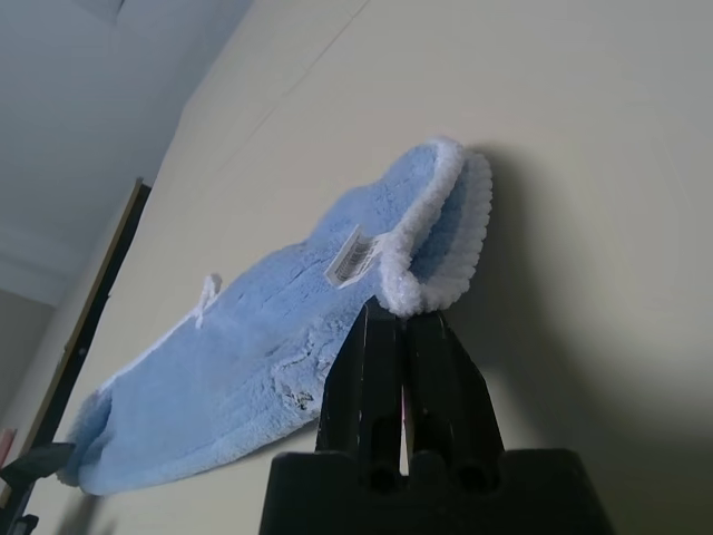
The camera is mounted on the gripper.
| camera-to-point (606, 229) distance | 5.1 in |
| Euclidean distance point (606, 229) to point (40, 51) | 65.6 in |
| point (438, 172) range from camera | 5.8 in |
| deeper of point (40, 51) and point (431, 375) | Point (40, 51) |
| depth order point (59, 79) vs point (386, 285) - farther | Point (59, 79) |
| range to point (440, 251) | 5.4 in |
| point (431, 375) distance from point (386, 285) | 1.4 in |
